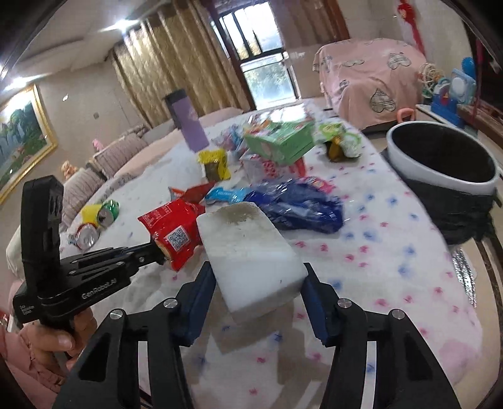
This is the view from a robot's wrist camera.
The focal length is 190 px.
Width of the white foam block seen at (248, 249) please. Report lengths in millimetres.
Approx. 47 mm

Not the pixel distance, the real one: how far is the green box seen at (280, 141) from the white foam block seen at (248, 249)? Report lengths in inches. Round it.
Approx. 5 in

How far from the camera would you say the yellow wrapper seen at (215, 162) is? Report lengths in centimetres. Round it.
Approx. 30 cm

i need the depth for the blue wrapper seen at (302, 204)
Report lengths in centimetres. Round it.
Approx. 17 cm

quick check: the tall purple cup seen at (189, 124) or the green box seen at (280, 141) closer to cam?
The green box

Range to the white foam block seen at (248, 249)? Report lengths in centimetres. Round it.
Approx. 11 cm

